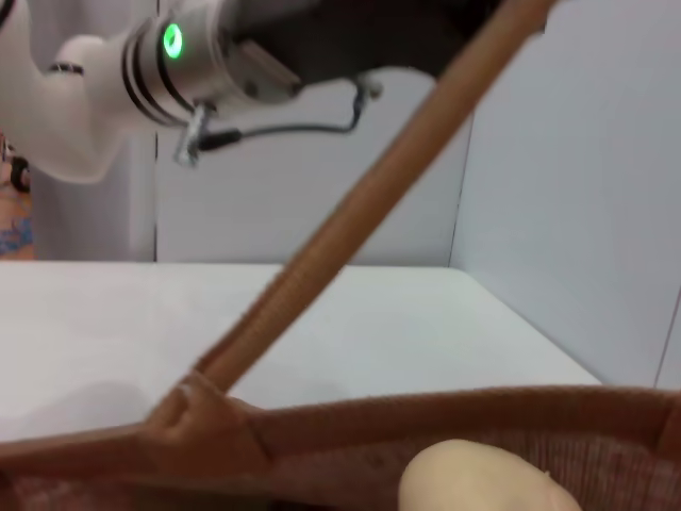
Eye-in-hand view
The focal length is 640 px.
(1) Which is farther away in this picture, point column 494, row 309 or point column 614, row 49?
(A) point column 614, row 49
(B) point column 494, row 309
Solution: B
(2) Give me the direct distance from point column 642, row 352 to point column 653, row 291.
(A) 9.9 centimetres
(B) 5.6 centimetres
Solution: B
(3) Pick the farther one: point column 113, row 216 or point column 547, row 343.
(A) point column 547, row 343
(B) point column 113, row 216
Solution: B
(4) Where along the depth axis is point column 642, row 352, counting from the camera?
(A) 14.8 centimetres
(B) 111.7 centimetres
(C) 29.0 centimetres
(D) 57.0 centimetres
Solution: D
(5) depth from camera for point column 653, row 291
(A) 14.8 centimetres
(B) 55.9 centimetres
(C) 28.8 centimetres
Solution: B
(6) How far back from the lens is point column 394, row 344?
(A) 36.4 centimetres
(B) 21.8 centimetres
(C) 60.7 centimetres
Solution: C
